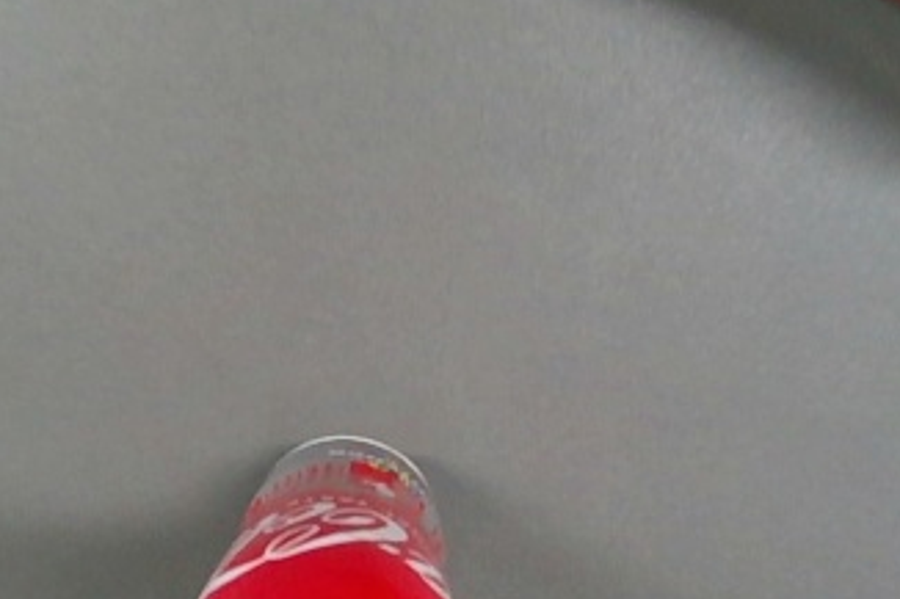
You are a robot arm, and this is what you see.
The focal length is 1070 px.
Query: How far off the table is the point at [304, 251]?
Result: 0.0 cm
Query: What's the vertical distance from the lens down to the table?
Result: 32.3 cm
